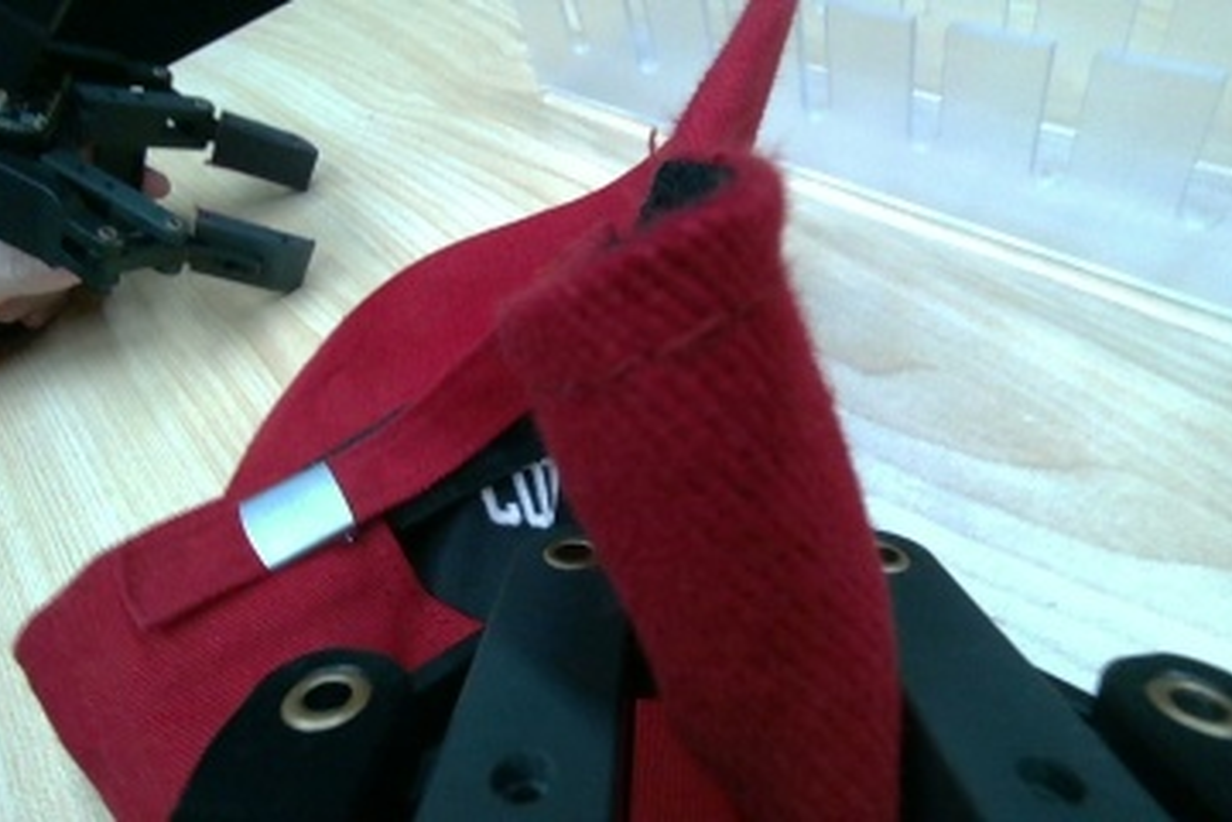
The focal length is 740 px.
measured depth of the silver clasp at (296, 512): 0.189 metres
the silver clasp at (296, 512) span across: 0.027 metres
